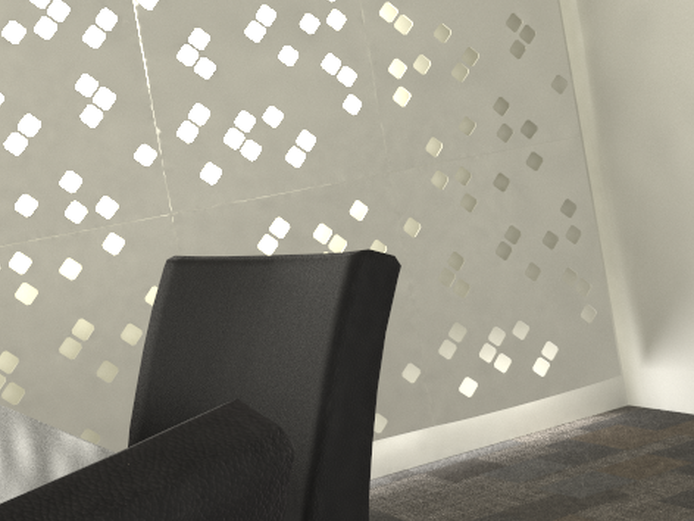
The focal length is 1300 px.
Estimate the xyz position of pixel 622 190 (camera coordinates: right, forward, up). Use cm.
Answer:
(73, 358, 19)

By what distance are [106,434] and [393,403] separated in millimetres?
758

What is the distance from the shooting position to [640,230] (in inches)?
140

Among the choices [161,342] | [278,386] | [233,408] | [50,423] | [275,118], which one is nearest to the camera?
[233,408]

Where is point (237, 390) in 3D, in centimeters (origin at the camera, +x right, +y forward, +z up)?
(-10, 114, -11)

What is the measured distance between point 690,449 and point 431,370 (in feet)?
2.08

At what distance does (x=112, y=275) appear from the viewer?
297cm

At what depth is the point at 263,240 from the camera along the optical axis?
3214 mm

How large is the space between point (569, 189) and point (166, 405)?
8.10 ft

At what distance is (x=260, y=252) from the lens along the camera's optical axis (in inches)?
123

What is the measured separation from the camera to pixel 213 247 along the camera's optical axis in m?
3.07

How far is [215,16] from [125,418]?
973 millimetres

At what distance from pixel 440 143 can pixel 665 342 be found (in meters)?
0.79

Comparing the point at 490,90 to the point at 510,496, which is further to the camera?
the point at 490,90

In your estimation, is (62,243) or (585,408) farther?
(585,408)

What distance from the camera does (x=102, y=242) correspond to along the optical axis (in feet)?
9.72

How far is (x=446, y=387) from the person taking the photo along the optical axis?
3369mm

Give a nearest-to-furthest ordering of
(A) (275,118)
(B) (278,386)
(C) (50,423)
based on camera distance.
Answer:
(B) (278,386) → (C) (50,423) → (A) (275,118)

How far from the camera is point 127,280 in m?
2.98

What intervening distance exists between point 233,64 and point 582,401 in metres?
1.36

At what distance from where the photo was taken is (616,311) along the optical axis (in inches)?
146

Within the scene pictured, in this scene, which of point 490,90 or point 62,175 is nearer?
point 62,175

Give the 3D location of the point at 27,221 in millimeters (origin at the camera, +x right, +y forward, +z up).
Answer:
(-719, 2881, 87)
